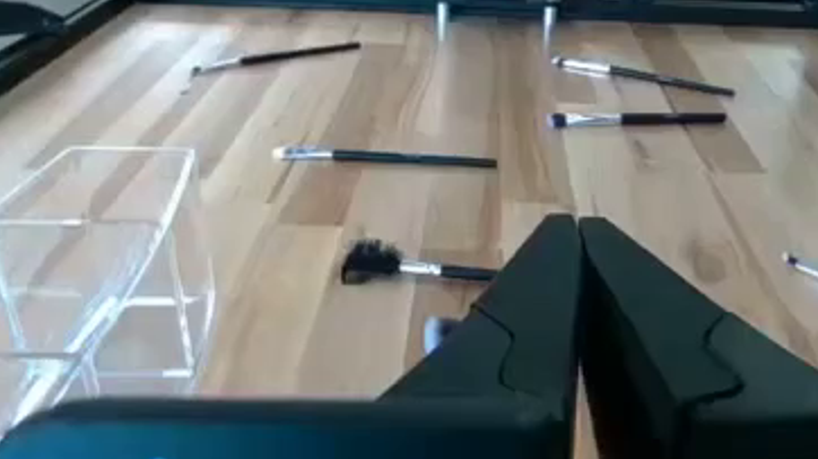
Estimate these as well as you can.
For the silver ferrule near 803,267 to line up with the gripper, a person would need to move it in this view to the left.
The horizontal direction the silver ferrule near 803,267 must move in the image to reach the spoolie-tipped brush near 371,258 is left.
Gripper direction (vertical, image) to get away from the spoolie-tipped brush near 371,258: up.
